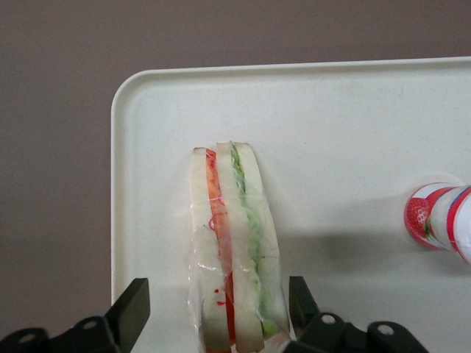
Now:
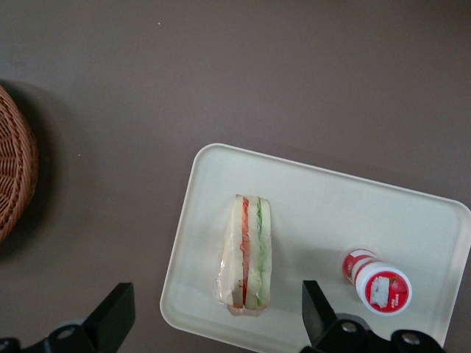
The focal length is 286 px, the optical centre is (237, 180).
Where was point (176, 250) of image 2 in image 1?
[120, 266]
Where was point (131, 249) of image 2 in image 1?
[51, 284]
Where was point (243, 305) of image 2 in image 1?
[231, 345]
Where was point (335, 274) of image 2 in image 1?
[395, 240]
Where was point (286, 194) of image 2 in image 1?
[277, 126]
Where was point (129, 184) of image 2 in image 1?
[24, 179]
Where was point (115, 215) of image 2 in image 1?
[15, 235]
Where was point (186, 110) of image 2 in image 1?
[86, 39]
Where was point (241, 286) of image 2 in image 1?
[221, 302]
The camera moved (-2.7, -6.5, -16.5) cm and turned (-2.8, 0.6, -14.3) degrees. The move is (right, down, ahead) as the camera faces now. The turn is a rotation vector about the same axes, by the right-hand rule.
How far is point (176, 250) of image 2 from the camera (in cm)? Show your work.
Match in image 1: (120, 266)
Lens distortion: small
Without the rotation = (120, 266) rotated by (2.8, -0.6, 14.3) degrees = (102, 220)
Parallax in x = 102 − 176 = -74 px
Pixels from centre = 102 − 237 = -135 px
Depth = (focal length × move right − pixels from centre × move ahead) / parallax = (286 × (-2.7) − (-135) × (-16.5)) / (-74) = (-772.2 − 2227.5) / (-74) = -2999.7 / (-74) = 40.5 cm
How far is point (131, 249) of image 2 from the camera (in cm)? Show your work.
Match in image 1: (51, 284)
Lens distortion: small
Without the rotation = (51, 284) rotated by (2.8, -0.6, 14.3) degrees = (31, 220)
Parallax in x = 31 − 131 = -100 px
Pixels from centre = 31 − 237 = -206 px
Depth = (focal length × move right − pixels from centre × move ahead) / parallax = (286 × (-2.7) − (-206) × (-16.5)) / (-100) = (-772.2 − 3399) / (-100) = -4171.2 / (-100) = 41.7 cm
